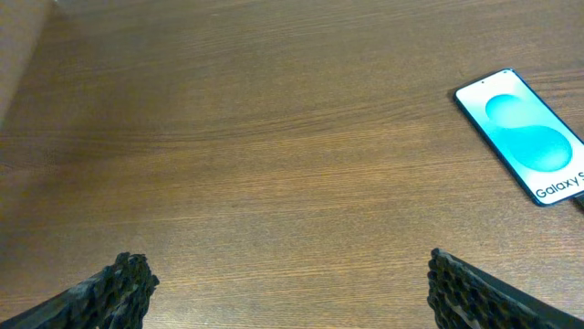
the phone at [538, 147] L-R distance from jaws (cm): right by 26.3
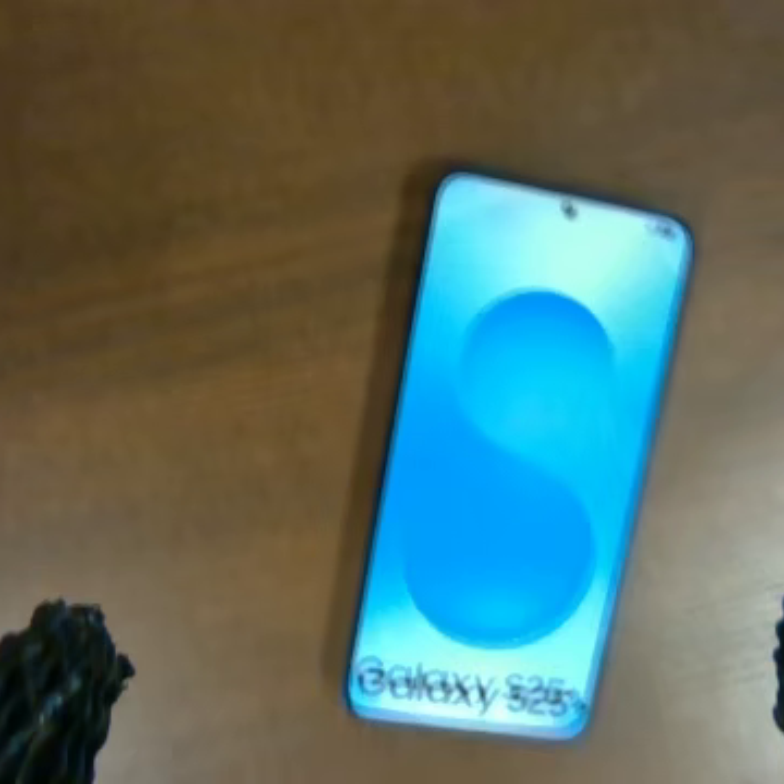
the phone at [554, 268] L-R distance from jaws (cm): right by 2.9
